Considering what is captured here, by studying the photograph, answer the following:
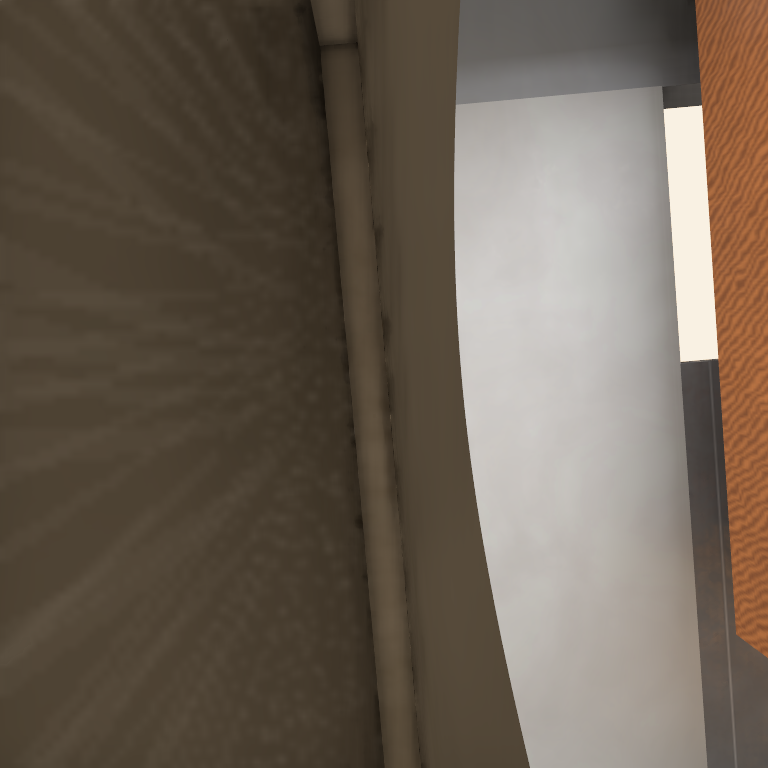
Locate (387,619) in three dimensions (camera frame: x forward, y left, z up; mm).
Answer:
(1016, -9, -638)

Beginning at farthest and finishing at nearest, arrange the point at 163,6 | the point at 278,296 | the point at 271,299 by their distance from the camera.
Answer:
1. the point at 278,296
2. the point at 271,299
3. the point at 163,6

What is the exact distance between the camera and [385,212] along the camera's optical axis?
0.344ft

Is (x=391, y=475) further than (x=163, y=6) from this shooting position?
Yes

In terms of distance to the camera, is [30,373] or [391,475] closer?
[30,373]

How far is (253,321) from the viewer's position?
0.284m

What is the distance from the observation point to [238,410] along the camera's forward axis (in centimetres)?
24.1

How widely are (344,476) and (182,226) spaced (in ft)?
1.952

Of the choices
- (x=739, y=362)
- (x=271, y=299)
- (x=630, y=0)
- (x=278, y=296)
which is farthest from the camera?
(x=630, y=0)

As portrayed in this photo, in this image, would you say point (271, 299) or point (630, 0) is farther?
point (630, 0)

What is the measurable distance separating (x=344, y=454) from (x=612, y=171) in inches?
34.00

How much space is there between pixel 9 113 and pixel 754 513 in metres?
0.998

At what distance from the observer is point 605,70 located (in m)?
0.839

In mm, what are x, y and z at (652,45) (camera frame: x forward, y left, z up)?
(837, -599, 755)

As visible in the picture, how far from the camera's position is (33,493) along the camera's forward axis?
0.100 meters

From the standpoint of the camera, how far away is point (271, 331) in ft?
1.077

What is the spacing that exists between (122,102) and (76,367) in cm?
11.4

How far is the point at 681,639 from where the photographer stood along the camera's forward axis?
0.872m

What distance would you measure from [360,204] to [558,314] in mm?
572

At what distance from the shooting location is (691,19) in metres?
0.835

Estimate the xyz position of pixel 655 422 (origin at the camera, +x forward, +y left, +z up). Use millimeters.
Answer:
(859, -622, -88)

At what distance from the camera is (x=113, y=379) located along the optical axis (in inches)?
5.23

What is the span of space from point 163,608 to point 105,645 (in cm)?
3.1
